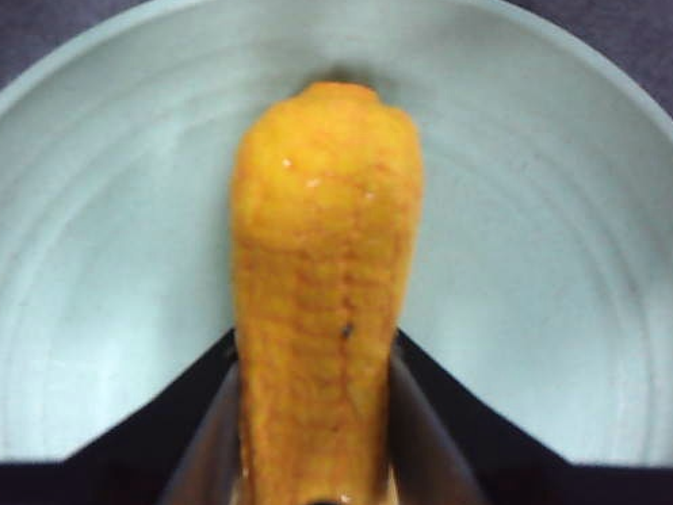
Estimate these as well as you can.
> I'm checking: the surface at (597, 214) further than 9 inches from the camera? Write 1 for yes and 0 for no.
0
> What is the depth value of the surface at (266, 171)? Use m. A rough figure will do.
approx. 0.11 meters
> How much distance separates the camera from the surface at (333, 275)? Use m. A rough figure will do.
approx. 0.11 meters
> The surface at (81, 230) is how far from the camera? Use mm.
approx. 139 millimeters
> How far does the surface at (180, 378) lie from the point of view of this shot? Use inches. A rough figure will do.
approx. 4 inches
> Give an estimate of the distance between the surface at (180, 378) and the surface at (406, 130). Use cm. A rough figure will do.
approx. 6 centimeters
